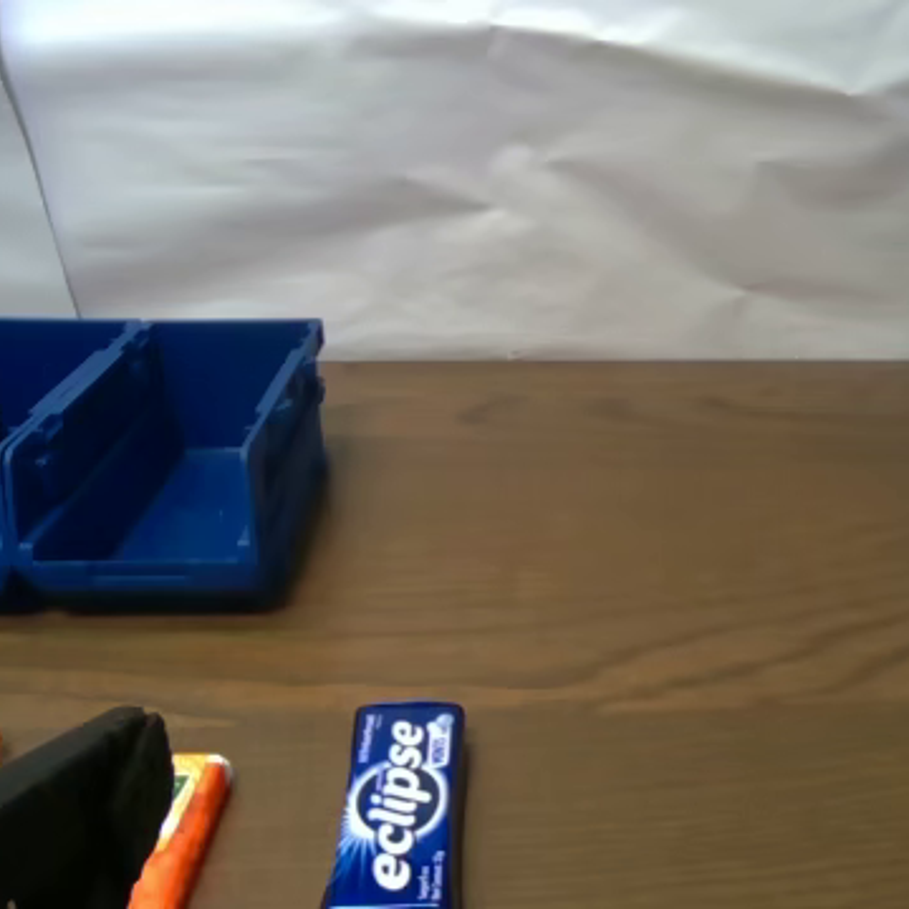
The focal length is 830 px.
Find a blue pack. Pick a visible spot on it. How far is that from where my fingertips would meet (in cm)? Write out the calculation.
Where the fingertips would meet: pixel (566, 716), depth ≈ 9.9 cm
Blue pack: pixel (397, 867), depth ≈ 24.1 cm
Ahead = object depth - fingertip depth = 24.1 - 9.9 = 14.2 cm
Right of the fingertips ≈ -4.9 cm
Down from the fingertips ≈ 8.8 cm
Straight-line distance = √(ahead² + right² + down²) = √(14.2² + (-4.9)² + 8.8²) = 17.4 cm
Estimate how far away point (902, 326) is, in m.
0.64
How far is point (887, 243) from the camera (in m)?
0.60
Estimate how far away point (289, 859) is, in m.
0.27
